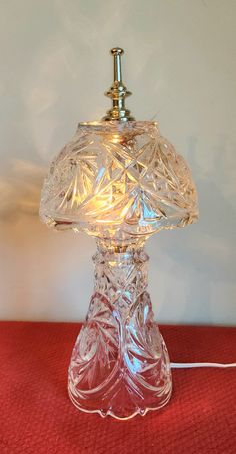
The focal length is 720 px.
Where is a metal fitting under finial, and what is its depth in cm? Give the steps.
Position in the image: (118, 92)
Edge pixels: (116, 47), (119, 120)
Span in pixels = √((119 - 116)² + (120 - 47)²) = 73 px
Physical span ≈ 6.4 cm
Depth = focal length × physical span / span in pixels = 720 × 6.4 / 73 = 63.1 cm
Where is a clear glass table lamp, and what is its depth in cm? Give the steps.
Position in the image: (121, 222)
Edge pixels: (118, 48), (121, 416)
Span in pixels = √((121 - 118)² + (416 - 48)²) = 368 px
Physical span ≈ 32.2 cm
Depth = focal length × physical span / span in pixels = 720 × 32.2 / 368 = 63.0 cm
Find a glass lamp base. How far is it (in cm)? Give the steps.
Position in the image: (120, 343)
Edge pixels: (118, 417), (120, 251)
Span in pixels = √((120 - 118)² + (417 - 251)²) = 166 px
Physical span ≈ 15.4 cm
Depth = focal length × physical span / span in pixels = 720 × 15.4 / 166 = 66.8 cm
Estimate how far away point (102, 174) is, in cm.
59.6
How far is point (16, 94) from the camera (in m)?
0.761
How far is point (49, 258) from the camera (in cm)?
81.5
